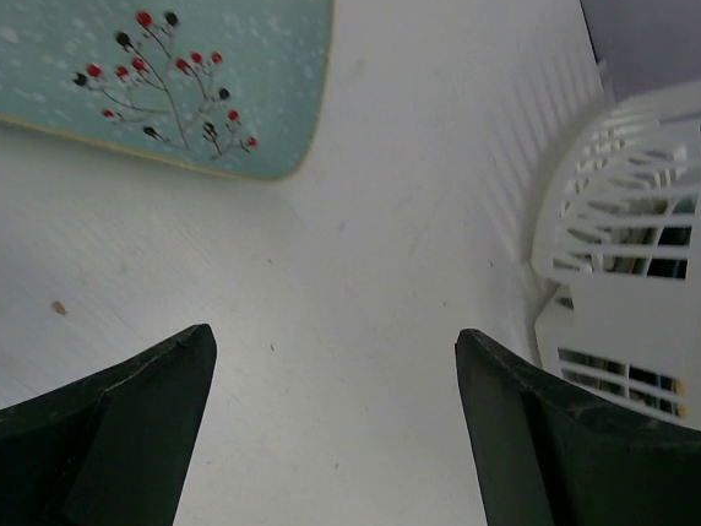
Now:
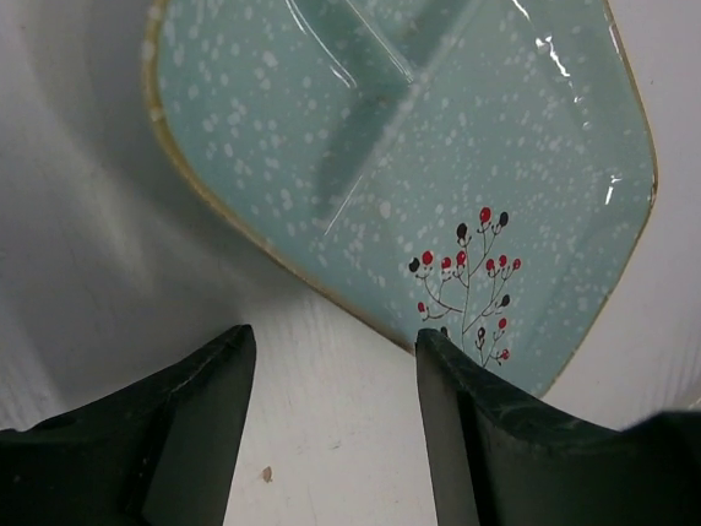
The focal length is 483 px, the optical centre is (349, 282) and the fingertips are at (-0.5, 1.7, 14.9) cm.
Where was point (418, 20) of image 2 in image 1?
out of view
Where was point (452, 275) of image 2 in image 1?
[137, 81]
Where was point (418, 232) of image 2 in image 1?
[66, 49]
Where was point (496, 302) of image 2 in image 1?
[213, 97]
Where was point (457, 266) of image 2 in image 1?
[139, 72]
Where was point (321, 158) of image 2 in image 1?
out of view
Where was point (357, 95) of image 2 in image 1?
out of view
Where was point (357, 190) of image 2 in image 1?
out of view
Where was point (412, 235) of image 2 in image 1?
[60, 52]
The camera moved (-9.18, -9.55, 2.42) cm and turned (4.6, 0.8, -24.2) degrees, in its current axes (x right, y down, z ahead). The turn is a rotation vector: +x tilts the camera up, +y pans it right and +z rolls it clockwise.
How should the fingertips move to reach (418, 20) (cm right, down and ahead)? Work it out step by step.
In image 1: out of view, so can't triangulate
Estimated depth ≈ 14.0 cm
Right of the camera = (x - centre x) * depth / focal length = (418 - 349) * 14.0 / 483 = 2.0 cm
Down from the camera = (y - centre y) * depth / focal length = (20 - 282) * 14.0 / 483 = -7.6 cm
Offset = (right, down, depth) - fingertips = (2.0, -7.6, 14.0) - (-0.5, 1.7, 14.9) = (2.5, -9.3, -0.9) cm
Between the fingers? no
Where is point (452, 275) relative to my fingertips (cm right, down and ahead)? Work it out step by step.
In image 1: (137, 81)
Lens distortion: small
Corrected for the turn = (137, 81) rotated by (-4.6, -0.8, 24.2) degrees = (227, 56)
Disparity in x = 227 - 452 = -225 px
Pixels from centre = 227 - 349 = -122 px
Depth = (focal length * move right - pixels from centre * move ahead) / disparity = (483 * (-9.18) - (-122) * 2.42) / (-225) = (-4433.94 - (-295.24)) / (-225) = -4138.7 / (-225) = 18.4 cm
Right of the camera = (x - centre x) * depth / focal length = (452 - 349) * 18.4 / 483 = 3.9 cm
Down from the camera = (y - centre y) * depth / focal length = (275 - 282) * 18.4 / 483 = -0.3 cm
Offset = (right, down, depth) - fingertips = (3.9, -0.3, 18.4) - (-0.5, 1.7, 14.9) = (4.4, -2.0, 3.5) cm
Between the fingers? no
